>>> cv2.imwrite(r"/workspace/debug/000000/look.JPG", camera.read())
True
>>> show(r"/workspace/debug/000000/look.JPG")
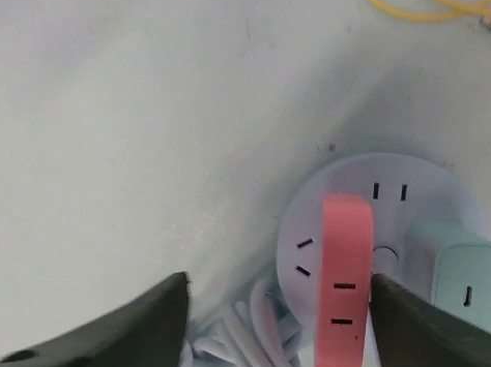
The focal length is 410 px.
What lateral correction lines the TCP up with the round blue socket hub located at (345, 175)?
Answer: Right: 3 cm
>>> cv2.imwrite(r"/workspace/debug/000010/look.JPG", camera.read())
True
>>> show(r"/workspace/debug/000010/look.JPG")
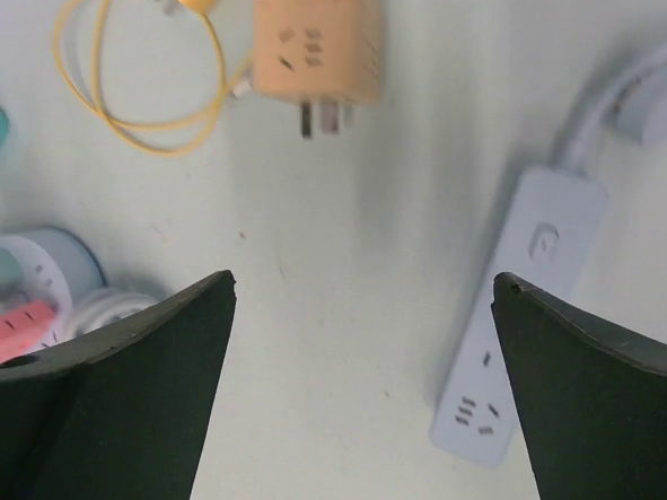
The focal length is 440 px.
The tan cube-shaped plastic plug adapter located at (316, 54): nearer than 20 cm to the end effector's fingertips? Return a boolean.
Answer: True
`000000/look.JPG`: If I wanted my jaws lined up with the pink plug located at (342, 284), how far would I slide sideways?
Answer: Right: 2 cm
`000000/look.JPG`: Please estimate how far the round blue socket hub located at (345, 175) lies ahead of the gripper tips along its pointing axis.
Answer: About 6 cm
